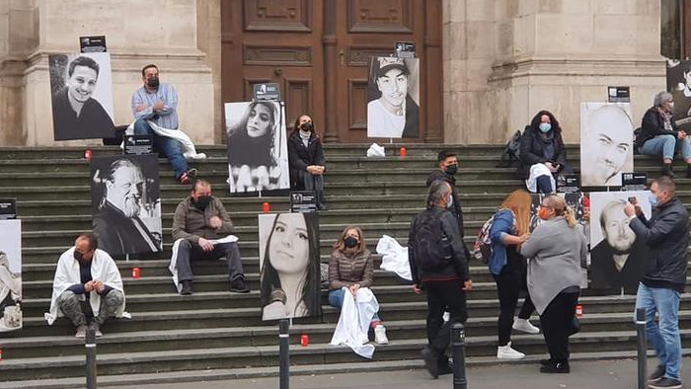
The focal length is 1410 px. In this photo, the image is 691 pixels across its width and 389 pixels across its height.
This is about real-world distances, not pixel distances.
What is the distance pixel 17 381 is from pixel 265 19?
31.5ft

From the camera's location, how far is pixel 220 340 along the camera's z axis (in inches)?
564

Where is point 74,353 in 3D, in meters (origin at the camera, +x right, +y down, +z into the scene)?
(-2.65, 1.56, 13.85)

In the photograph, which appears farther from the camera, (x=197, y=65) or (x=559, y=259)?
(x=197, y=65)

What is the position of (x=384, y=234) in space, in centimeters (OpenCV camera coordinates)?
(46, 47, 1667)

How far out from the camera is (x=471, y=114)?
22.4 metres

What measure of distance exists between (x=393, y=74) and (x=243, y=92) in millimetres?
3549

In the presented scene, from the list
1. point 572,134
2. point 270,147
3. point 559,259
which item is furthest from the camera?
point 572,134

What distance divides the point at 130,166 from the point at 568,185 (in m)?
4.91

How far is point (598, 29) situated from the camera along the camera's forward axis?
838 inches

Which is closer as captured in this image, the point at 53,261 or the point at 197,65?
the point at 53,261

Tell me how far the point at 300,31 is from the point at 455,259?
9.28 meters

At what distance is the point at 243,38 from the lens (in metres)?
21.7

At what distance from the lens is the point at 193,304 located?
1476 centimetres

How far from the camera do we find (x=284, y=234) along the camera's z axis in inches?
568

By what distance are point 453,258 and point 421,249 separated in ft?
1.11

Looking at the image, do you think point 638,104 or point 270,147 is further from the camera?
point 638,104

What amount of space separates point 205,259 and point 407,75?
4.98 metres

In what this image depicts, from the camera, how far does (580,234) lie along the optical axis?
13900 millimetres

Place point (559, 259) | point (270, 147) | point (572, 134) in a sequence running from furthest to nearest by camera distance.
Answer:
point (572, 134), point (270, 147), point (559, 259)

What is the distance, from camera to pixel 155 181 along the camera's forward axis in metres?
15.5

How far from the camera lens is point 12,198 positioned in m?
15.4

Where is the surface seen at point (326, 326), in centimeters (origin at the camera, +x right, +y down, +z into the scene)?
(-20, 136, 1460)
